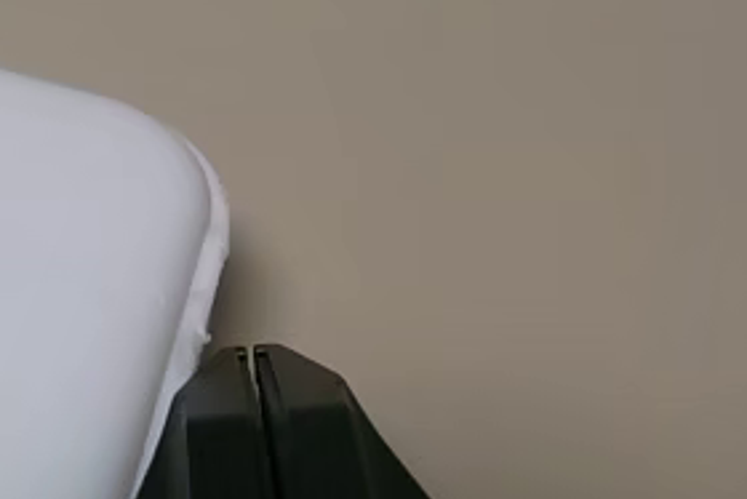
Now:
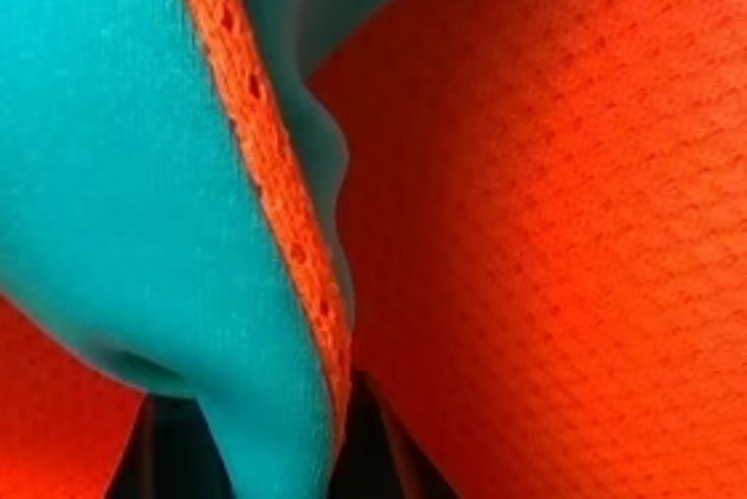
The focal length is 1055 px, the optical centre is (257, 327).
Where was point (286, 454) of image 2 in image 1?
moved
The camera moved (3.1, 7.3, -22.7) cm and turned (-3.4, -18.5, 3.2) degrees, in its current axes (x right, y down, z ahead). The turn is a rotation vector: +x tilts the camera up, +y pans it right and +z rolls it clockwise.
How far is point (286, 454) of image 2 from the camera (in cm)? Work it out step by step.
Same point in image 1: it moved, so can't triangulate
Depth by eye: about 9.3 cm
